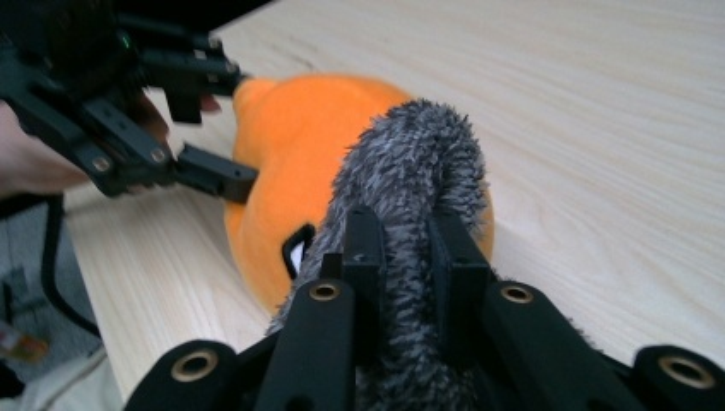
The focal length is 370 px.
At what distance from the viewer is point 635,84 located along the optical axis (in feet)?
0.931

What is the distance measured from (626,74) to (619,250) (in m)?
0.173

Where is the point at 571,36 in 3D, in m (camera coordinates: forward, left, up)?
(0.339, -0.193, 0.155)

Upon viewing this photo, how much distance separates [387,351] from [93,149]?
157 mm

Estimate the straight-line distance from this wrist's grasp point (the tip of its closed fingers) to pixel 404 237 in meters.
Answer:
0.022

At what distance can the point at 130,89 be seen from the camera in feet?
0.644

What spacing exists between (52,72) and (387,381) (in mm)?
200

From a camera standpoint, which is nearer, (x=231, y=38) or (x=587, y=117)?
(x=587, y=117)

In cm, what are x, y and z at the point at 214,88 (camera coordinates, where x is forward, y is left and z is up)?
(21.0, 8.4, 6.6)

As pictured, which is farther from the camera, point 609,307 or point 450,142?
point 609,307

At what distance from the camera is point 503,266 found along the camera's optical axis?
207 millimetres

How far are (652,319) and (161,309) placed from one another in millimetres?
267

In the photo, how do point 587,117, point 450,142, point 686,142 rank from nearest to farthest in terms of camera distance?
point 450,142
point 686,142
point 587,117

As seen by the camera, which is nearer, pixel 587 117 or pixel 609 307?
pixel 609 307

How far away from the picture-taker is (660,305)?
180mm

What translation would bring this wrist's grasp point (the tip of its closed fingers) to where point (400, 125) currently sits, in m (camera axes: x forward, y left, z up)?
(0.003, -0.003, 0.031)

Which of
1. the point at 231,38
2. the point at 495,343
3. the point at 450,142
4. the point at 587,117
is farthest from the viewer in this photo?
the point at 231,38

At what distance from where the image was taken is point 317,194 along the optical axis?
125 mm

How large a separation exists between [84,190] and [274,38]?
263mm

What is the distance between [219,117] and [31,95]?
0.638 feet

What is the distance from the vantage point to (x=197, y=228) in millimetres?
266

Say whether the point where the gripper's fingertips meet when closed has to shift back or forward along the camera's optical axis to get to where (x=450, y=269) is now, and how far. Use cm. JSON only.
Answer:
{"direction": "back", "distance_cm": 4.2}

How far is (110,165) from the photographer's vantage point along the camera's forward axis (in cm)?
16.0

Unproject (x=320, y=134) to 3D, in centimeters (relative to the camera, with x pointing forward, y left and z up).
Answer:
(13.4, 1.5, 2.6)

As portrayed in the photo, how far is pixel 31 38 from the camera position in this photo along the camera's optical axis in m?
0.165

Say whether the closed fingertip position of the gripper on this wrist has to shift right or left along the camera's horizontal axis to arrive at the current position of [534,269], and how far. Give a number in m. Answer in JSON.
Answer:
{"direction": "right", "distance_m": 0.086}

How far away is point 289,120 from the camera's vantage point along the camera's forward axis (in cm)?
15.0
